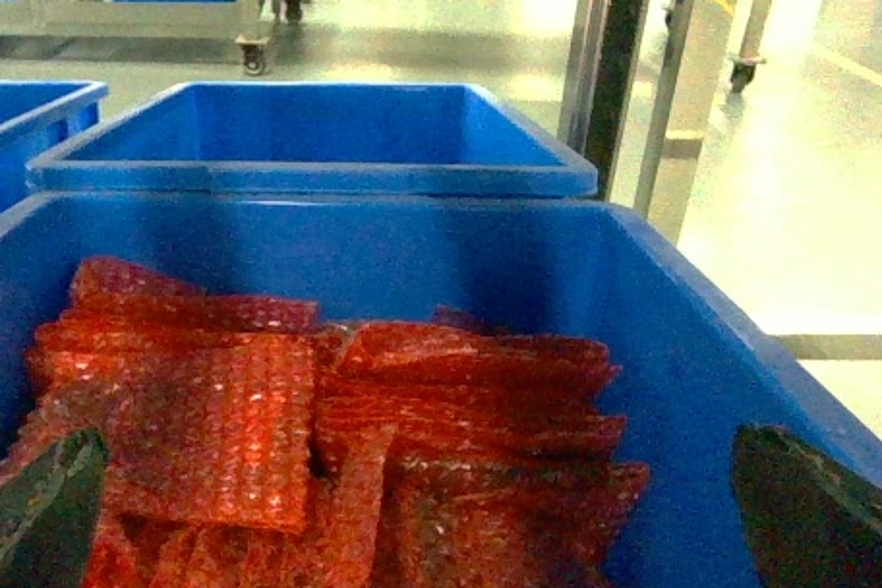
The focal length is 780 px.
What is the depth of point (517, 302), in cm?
47.2
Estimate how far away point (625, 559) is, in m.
0.358
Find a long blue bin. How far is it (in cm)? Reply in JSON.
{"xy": [242, 138], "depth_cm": 90.0}
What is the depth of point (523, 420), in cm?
36.9
